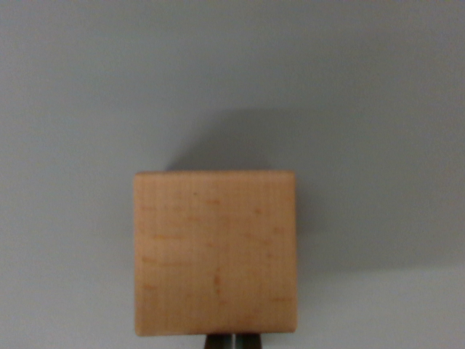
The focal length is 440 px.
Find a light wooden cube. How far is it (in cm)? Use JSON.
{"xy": [215, 235], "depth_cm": 11.5}
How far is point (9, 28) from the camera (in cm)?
15.7
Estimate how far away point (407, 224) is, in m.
0.16
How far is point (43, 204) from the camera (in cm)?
15.8
